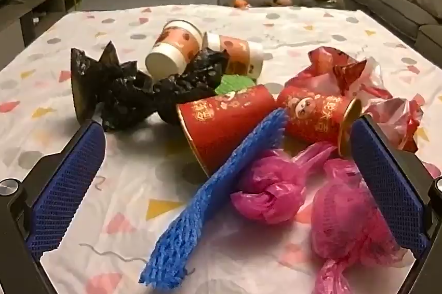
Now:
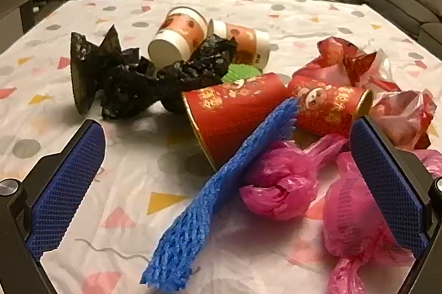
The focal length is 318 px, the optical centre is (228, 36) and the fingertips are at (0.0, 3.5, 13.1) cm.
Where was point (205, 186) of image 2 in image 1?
[197, 193]
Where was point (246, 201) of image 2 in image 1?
[237, 206]
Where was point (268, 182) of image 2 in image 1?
[258, 189]
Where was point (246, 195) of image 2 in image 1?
[236, 200]
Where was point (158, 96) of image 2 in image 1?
[155, 108]
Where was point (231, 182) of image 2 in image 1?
[223, 189]
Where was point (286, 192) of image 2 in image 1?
[275, 198]
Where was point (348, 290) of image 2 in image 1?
[334, 289]
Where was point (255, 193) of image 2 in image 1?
[244, 198]
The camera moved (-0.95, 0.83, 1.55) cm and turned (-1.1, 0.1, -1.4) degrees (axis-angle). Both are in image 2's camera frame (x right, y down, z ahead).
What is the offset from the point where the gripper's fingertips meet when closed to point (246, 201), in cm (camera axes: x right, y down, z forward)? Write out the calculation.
In image 1: (237, 206)
Lens distortion: too large to triangulate
Depth ~ 20.8 cm
Right of the camera ~ 1.3 cm
Down from the camera ~ 12.0 cm
Offset = (right, down, depth) - fingertips = (1.3, 12.0, 20.8) - (0.0, 3.5, 13.1) = (1.3, 8.5, 7.7) cm
Would the fingertips close on that exact spot? no
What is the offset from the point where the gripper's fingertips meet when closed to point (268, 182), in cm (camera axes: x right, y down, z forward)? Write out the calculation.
In image 1: (258, 189)
Lens distortion: too large to triangulate
Depth ~ 22.2 cm
Right of the camera ~ 3.1 cm
Down from the camera ~ 11.1 cm
Offset = (right, down, depth) - fingertips = (3.1, 11.1, 22.2) - (0.0, 3.5, 13.1) = (3.1, 7.6, 9.1) cm
Would the fingertips close on that exact spot? no
